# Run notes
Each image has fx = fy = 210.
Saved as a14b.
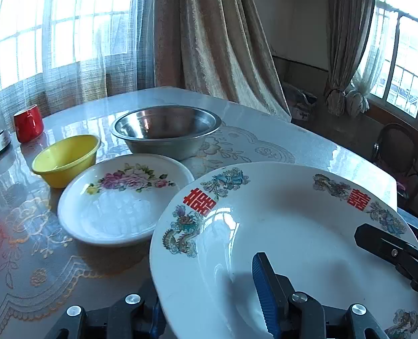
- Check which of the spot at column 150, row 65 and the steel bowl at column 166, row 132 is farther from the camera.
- The spot at column 150, row 65, by depth.
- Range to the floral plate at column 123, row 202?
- I'd estimate 8.7 inches.
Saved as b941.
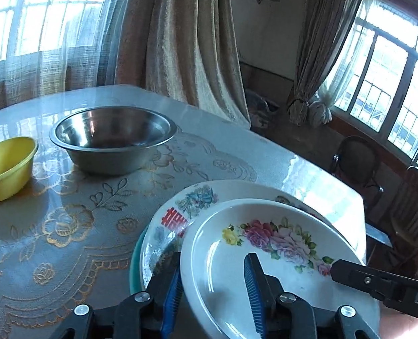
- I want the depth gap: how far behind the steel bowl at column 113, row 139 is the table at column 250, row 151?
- 4.9 inches behind.
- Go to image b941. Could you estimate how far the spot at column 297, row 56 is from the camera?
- It's roughly 67.1 inches from the lens.
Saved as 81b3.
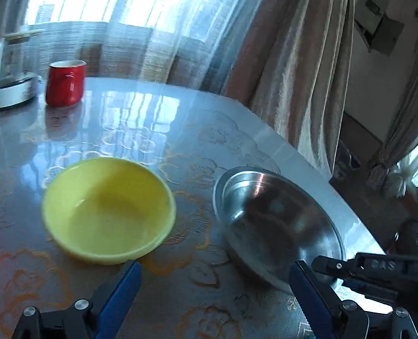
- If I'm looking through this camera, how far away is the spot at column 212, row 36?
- It's 33.4 inches away.
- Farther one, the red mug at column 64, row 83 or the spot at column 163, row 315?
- The red mug at column 64, row 83 is further.
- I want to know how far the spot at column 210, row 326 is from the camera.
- The spot at column 210, row 326 sits about 5.2 inches away.
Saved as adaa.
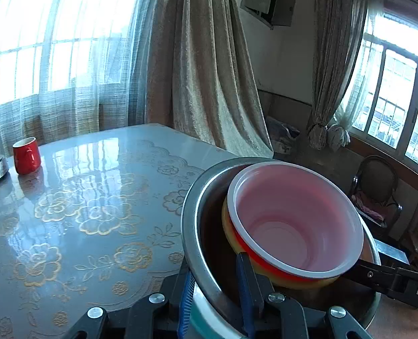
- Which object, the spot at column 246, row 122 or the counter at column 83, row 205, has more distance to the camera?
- The spot at column 246, row 122, I'd say.
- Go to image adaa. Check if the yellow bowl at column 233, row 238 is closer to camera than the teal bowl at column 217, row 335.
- yes
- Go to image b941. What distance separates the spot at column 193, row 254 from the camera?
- Roughly 4.2 inches from the viewpoint.
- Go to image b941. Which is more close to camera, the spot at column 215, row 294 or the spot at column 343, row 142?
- The spot at column 215, row 294.
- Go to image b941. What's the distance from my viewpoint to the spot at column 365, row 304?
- I'd say 3.8 inches.
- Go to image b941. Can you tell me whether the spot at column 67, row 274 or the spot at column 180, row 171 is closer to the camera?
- The spot at column 67, row 274 is closer to the camera.
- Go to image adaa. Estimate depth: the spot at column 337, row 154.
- The camera is 71.9 inches from the spot at column 337, row 154.
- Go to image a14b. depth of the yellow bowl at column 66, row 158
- I'd estimate 11.4 inches.
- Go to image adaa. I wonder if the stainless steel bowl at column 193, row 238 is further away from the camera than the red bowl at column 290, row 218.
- no
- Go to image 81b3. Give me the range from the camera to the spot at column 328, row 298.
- Somewhere near 2.5 inches.
